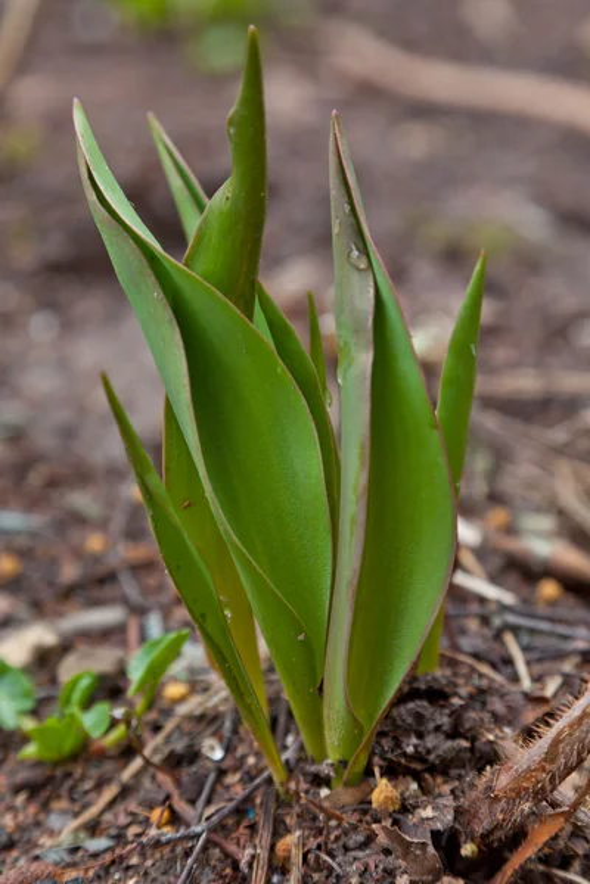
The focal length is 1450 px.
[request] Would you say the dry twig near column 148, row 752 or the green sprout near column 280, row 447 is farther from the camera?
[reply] the dry twig
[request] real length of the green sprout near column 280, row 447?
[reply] 13.5 cm
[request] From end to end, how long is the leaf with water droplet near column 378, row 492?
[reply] 11.4 cm
